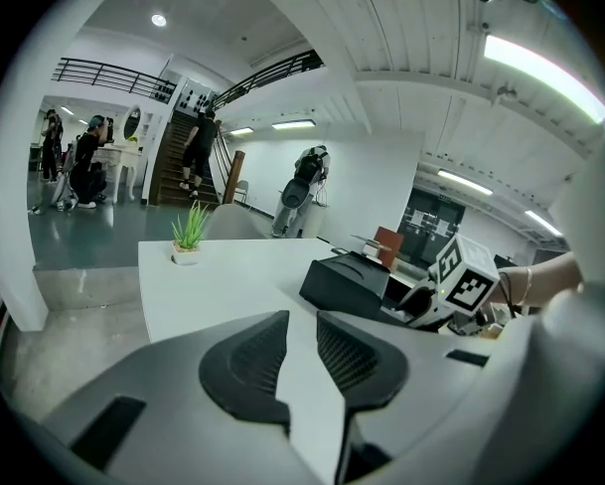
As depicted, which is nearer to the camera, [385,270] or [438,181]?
[385,270]

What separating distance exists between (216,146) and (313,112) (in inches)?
105.43

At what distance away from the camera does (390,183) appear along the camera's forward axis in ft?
7.731

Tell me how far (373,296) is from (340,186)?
9.782 ft

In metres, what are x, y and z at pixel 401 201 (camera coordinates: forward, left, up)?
(2.293, -1.745, 0.718)

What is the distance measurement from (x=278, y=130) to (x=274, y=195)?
76.64 inches

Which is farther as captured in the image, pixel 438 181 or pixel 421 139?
pixel 438 181

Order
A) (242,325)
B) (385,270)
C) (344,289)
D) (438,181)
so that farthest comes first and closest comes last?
(438,181)
(385,270)
(344,289)
(242,325)

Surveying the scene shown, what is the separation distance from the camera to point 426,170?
2.779 metres

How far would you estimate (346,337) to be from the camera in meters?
0.077

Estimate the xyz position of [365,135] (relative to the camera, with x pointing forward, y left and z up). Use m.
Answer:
(2.486, -1.257, 2.147)

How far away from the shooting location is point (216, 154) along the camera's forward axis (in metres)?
3.258

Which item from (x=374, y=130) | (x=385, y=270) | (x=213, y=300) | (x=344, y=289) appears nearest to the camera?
(x=213, y=300)

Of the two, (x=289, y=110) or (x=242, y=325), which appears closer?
(x=242, y=325)

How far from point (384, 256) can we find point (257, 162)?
13.694 ft

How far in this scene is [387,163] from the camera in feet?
7.670

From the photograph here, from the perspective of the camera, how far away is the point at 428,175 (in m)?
2.803

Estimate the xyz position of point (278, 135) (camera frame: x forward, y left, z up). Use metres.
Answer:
(3.636, 0.678, 2.998)

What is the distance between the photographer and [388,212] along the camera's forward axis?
242.3 centimetres

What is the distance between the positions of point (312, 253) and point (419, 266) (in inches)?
163.73

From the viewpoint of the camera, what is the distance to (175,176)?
7.501ft

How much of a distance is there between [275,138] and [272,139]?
11.7 centimetres

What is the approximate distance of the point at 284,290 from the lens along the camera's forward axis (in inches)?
11.74
